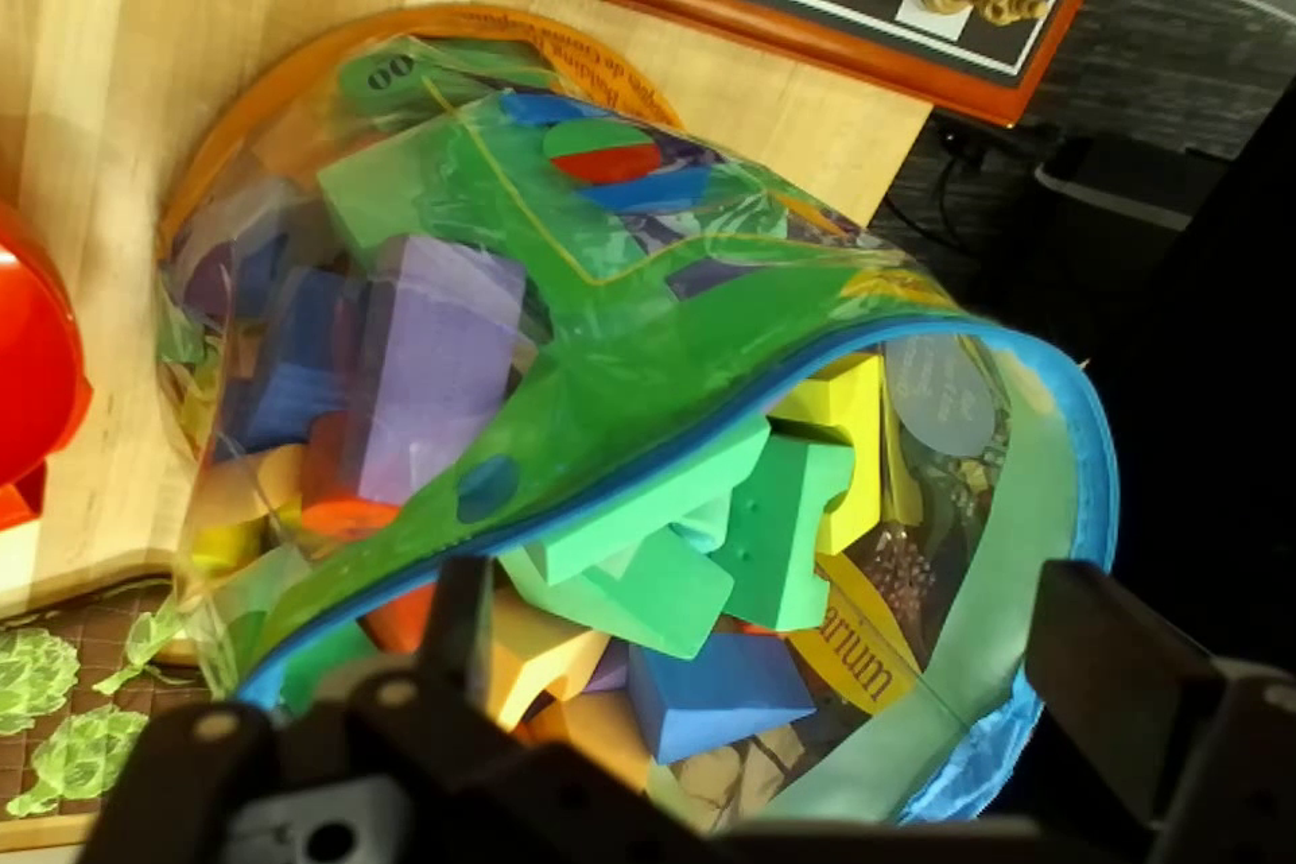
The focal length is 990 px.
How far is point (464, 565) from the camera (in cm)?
14.8
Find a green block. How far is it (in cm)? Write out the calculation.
Position in the image: (800, 476)
Edges: (761, 624), (796, 439)
Apparent span = sqrt((796 - 761)^2 + (624 - 439)^2) = 188 px
Actual span ≈ 7.8 cm
Depth = focal length * actual span / apparent span = 990 * 7.8 / 188 = 41.1 cm
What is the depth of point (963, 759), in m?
0.43
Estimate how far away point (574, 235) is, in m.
0.28
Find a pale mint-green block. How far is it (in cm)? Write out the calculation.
Position in the image: (722, 467)
Edges: (539, 571), (766, 440)
Apparent span = sqrt((766 - 539)^2 + (571 - 440)^2) = 262 px
Actual span ≈ 7.8 cm
Depth = focal length * actual span / apparent span = 990 * 7.8 / 262 = 29.5 cm
